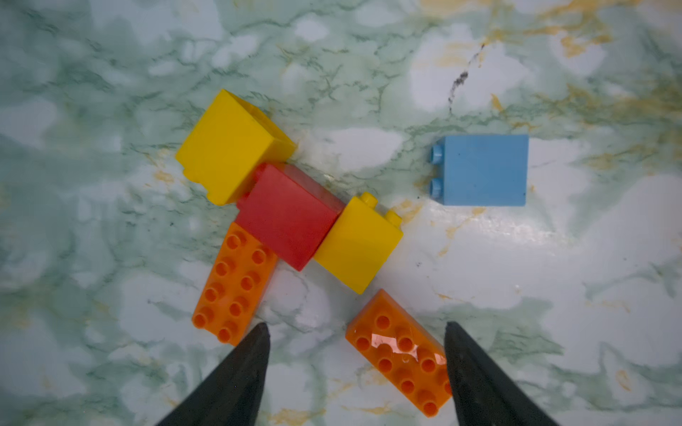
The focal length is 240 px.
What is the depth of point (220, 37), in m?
0.137
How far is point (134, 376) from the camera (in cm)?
16.1
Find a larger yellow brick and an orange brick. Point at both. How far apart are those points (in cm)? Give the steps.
Larger yellow brick: pixel (363, 237), depth ≈ 12.2 cm
Orange brick: pixel (384, 333), depth ≈ 13.1 cm
Offset in the image plane ≈ 5.2 cm
Depth offset = 13.1 − 12.2 = 0.9 cm
Total distance = √(offset in the image plane² + depth offset²) = √(5.2² + 0.9²) = 5.3 cm
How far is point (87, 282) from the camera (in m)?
0.158
